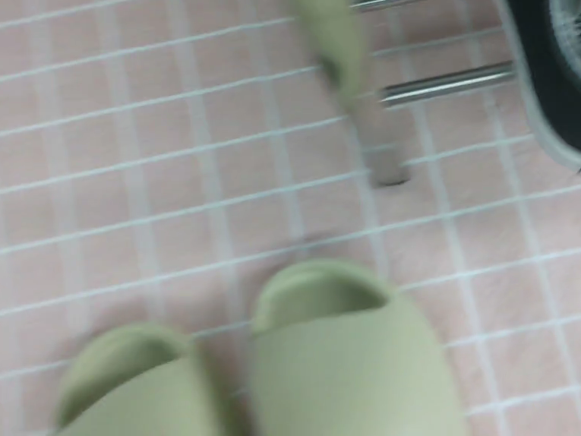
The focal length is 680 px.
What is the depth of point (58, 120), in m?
0.476
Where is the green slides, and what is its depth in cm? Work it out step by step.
Pixel: (325, 352)
Endpoints: (252, 347), (443, 347)
Span in the image = 443 - 252 = 191 px
Real span ~ 11.0 cm
Depth = focal length * real span / span in the image = 680 * 11.0 / 191 = 39.2 cm
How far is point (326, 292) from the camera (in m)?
0.411
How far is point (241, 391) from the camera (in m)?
0.416
